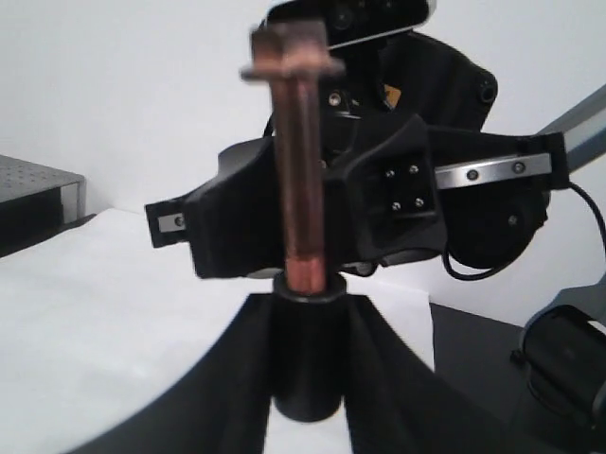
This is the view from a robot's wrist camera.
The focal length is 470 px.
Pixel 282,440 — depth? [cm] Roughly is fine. Maybe 45 centimetres.
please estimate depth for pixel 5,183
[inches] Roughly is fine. 27 inches or so.
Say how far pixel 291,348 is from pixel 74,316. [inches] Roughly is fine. 20 inches
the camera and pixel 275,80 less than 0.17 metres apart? Yep.
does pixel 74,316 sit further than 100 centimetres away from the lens Nope.
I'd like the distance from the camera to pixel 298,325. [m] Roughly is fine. It's about 0.10 metres away.
